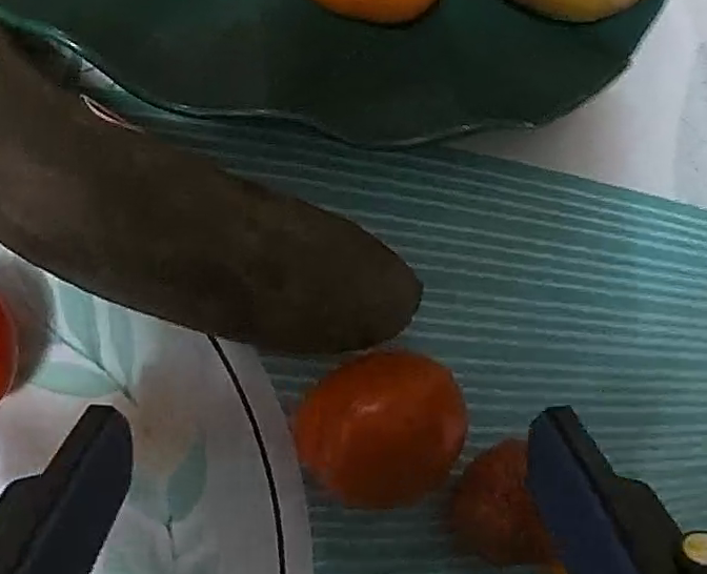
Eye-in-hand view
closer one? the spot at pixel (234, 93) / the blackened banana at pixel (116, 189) The blackened banana at pixel (116, 189), by the look of it.
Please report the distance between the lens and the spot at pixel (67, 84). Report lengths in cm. Around 12cm.
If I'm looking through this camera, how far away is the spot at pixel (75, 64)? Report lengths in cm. Close to 12cm.
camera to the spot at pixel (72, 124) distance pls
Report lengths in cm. 11cm, roughly.
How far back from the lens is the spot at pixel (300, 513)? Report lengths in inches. I'd estimate 6in.
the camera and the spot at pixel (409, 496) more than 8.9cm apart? Yes
